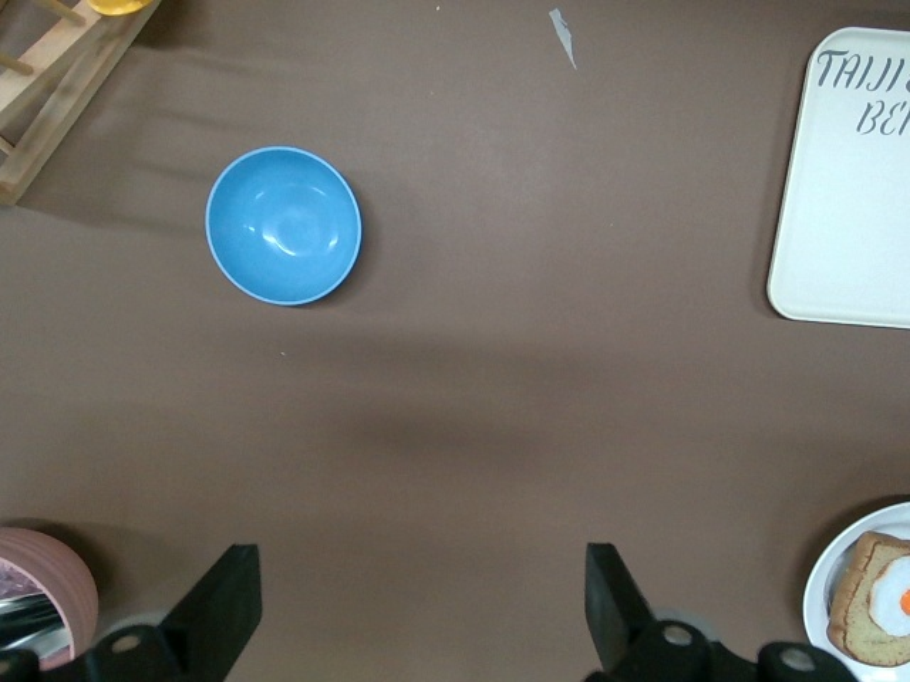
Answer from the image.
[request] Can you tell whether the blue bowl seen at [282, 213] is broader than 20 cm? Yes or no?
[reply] No.
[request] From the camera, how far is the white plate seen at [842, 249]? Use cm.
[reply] Looking through the camera, the white plate seen at [842, 249] is about 53.0 cm away.
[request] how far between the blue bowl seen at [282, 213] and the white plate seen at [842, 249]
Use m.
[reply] The Euclidean distance from the blue bowl seen at [282, 213] to the white plate seen at [842, 249] measures 0.538 m.
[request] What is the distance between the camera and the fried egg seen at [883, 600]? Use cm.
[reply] The fried egg seen at [883, 600] sits 56.7 cm from the camera.
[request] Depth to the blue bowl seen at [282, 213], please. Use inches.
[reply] The z-distance from the camera to the blue bowl seen at [282, 213] is 20.0 in.
